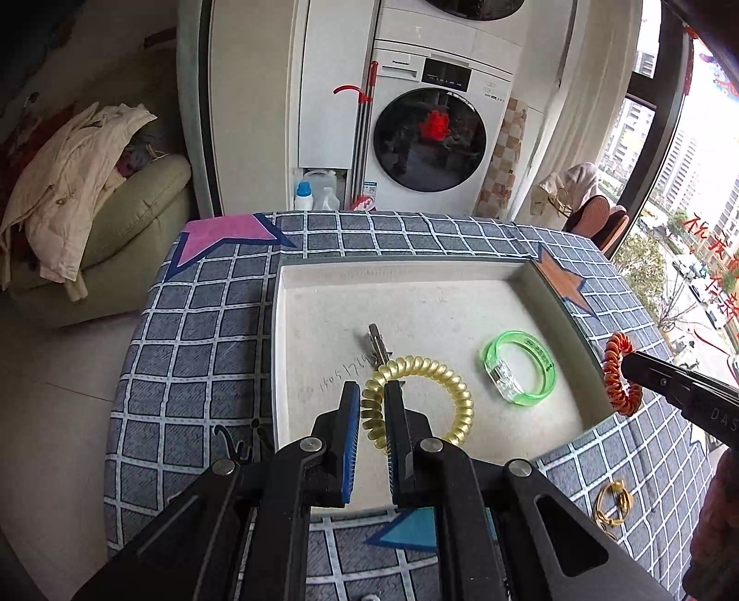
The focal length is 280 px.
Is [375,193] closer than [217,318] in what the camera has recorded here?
No

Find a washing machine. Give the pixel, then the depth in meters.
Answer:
(434, 134), 0.996 meters

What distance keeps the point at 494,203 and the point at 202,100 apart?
4.544 ft

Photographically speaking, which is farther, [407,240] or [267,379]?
[407,240]

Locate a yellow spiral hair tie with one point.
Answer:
[444, 375]

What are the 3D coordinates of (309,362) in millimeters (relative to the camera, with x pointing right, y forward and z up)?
(-51, 226, -37)

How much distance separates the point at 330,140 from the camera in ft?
3.374

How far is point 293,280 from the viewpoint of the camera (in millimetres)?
268

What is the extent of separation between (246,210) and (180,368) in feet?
2.927

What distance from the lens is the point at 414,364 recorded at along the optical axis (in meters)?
0.136

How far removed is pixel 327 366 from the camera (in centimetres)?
22.4

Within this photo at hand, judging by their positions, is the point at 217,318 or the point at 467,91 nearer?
the point at 217,318

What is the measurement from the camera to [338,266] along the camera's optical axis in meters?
0.268

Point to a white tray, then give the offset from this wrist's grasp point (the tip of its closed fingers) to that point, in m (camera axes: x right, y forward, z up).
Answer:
(324, 296), offset (-0.047, 0.143, 0.054)

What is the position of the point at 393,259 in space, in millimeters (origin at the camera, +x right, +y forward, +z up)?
(21, 278, 56)

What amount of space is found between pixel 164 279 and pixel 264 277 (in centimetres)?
12.9

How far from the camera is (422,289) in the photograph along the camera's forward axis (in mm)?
295

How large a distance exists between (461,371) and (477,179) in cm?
124.6

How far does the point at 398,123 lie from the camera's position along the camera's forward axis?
95.5 cm

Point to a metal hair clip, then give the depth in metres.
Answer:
(379,345), 0.231 metres

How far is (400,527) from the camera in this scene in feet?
0.498

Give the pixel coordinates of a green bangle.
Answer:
(520, 368)
